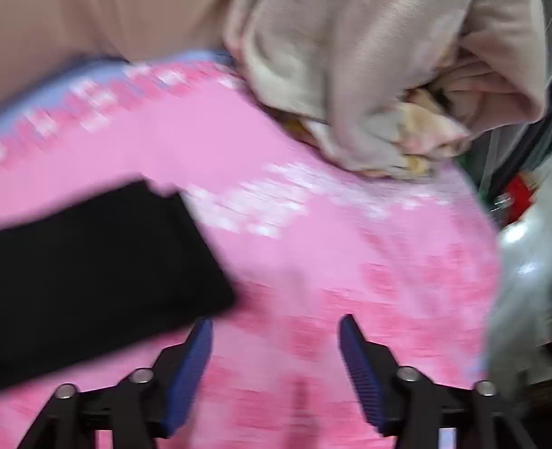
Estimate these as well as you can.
[request] Estimate depth: the surface at 108,316.
(A) 7.7 centimetres
(B) 15.3 centimetres
(C) 10.8 centimetres
[reply] (B) 15.3 centimetres
[request] please estimate depth for the surface at 208,441
(A) 51.6 centimetres
(B) 32.1 centimetres
(C) 12.4 centimetres
(D) 20.0 centimetres
[reply] (C) 12.4 centimetres
[request] Please compare the surface at 188,144 and the surface at 211,408 and say which is nearer to the camera.
(A) the surface at 188,144
(B) the surface at 211,408
[reply] (B) the surface at 211,408
[request] Does the surface at 381,201 lie farther from the camera than the surface at 253,440?
(A) Yes
(B) No
[reply] (A) Yes
[request] How far off is the surface at 188,144 from the surface at 208,441?
(A) 25.9 centimetres
(B) 39.7 centimetres
[reply] (A) 25.9 centimetres
[request] How distant is the surface at 253,440 from the surface at 381,201?
(A) 24.0 centimetres
(B) 5.3 centimetres
(C) 11.3 centimetres
[reply] (A) 24.0 centimetres
